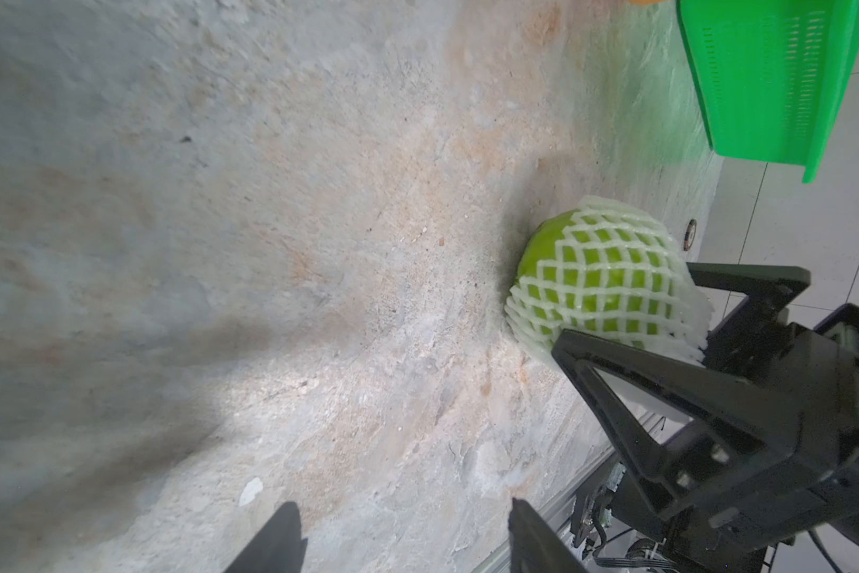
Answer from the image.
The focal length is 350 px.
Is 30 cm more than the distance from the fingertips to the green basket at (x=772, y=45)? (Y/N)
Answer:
N.
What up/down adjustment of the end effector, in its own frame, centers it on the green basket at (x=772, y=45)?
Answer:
Up: 13.4 cm.
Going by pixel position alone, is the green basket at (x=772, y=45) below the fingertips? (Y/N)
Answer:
N.
